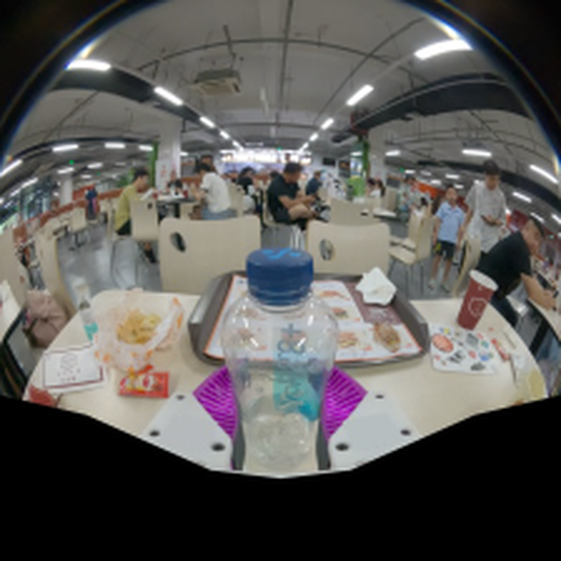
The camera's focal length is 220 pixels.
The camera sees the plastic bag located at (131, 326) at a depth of 28 cm.
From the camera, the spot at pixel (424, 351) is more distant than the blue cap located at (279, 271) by 22 cm.
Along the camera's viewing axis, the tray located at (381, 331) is 36 cm out.
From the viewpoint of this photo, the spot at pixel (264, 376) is 8 cm away.
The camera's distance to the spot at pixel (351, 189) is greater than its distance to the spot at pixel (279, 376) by 208 cm.
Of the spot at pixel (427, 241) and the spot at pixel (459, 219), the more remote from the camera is the spot at pixel (459, 219).
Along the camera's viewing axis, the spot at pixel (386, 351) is 32 cm out.
